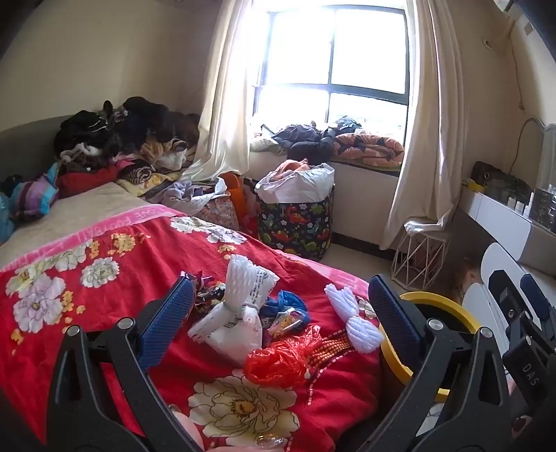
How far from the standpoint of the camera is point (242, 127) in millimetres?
1693

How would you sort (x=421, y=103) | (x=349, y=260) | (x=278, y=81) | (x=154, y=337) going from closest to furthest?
1. (x=154, y=337)
2. (x=421, y=103)
3. (x=349, y=260)
4. (x=278, y=81)

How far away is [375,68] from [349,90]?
0.409 meters

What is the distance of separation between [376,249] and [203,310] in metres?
1.523

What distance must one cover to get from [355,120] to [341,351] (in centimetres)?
173.1

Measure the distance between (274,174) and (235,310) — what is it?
119.7cm

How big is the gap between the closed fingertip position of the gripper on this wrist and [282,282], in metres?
0.307

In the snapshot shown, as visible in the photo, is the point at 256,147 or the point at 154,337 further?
the point at 256,147

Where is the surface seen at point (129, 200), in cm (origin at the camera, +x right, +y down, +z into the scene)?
(-72.5, -10.4, 85.9)

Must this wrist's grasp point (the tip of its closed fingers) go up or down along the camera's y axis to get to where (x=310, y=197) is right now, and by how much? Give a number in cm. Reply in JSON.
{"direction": "up", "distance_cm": 17.5}

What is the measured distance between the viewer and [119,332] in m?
0.056

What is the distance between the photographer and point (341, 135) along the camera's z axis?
4.875ft

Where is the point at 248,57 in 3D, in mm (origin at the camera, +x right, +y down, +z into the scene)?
(-266, -1507, 1533)

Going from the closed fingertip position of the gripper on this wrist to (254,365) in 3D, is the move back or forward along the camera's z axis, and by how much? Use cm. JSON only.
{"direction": "forward", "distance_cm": 5.5}

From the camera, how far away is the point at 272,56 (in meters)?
2.153

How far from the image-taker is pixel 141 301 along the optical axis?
0.950ft

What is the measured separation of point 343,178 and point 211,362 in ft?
4.924

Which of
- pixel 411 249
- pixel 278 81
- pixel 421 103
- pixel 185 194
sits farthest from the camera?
pixel 278 81

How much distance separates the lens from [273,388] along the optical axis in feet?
0.651

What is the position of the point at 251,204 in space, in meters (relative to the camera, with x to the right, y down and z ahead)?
(-0.222, -0.142, 1.833)

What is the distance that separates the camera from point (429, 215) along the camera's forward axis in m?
1.146

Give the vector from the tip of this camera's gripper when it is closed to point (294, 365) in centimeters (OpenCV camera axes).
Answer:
(1.8, 11.8, 5.8)

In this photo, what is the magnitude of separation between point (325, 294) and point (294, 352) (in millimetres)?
202

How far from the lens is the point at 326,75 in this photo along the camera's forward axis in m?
1.932

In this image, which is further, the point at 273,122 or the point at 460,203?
the point at 273,122

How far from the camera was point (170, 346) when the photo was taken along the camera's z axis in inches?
8.67
